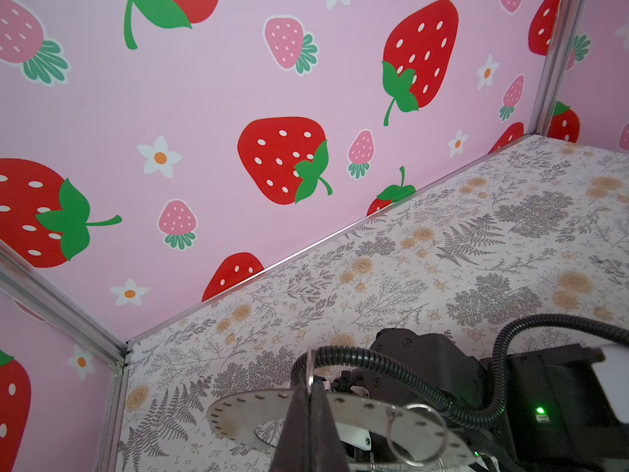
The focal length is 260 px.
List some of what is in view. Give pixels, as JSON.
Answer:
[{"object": "keyring", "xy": [418, 435]}]

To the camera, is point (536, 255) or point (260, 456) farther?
point (536, 255)

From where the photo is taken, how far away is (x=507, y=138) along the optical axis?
0.76 metres

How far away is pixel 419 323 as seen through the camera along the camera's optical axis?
0.42 m

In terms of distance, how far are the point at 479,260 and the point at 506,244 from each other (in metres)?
0.07

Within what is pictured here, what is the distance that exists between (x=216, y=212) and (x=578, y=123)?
0.92 metres

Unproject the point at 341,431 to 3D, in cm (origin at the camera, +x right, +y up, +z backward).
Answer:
(1.8, -12.3, -17.2)

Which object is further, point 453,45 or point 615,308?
point 453,45

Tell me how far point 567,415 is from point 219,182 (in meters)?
0.52

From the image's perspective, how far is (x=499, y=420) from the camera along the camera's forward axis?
0.20 meters

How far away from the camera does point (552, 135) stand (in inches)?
30.12

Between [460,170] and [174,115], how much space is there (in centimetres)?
68.6

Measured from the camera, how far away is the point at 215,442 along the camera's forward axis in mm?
360

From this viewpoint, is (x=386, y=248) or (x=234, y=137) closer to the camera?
(x=234, y=137)

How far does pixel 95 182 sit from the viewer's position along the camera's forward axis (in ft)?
1.39

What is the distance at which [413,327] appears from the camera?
1.363 ft

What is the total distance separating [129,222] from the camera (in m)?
0.47

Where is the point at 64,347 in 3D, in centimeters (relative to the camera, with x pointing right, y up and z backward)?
(-44.7, -18.6, -45.5)
